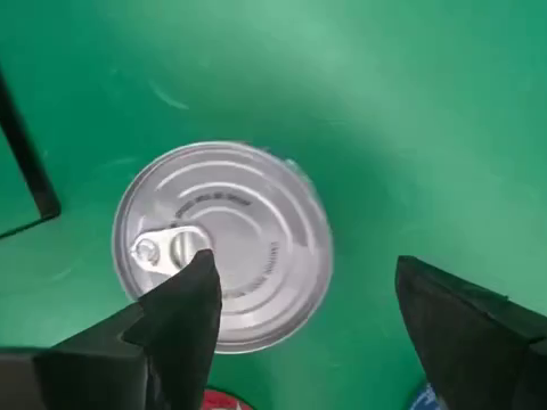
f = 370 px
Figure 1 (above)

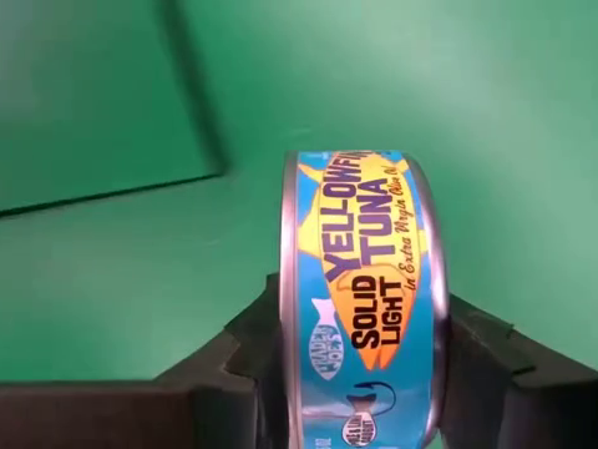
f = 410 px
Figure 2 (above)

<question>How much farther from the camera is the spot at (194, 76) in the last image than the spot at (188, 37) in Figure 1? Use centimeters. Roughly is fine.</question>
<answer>7</answer>
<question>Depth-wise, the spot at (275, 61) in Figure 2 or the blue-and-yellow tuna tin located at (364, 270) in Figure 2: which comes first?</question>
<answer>blue-and-yellow tuna tin located at (364, 270) in Figure 2</answer>
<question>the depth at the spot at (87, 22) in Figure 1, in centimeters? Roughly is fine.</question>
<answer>16</answer>
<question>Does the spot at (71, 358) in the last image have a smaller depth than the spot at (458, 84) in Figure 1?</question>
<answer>no</answer>
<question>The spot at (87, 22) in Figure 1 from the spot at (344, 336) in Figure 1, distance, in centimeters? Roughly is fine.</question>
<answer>19</answer>
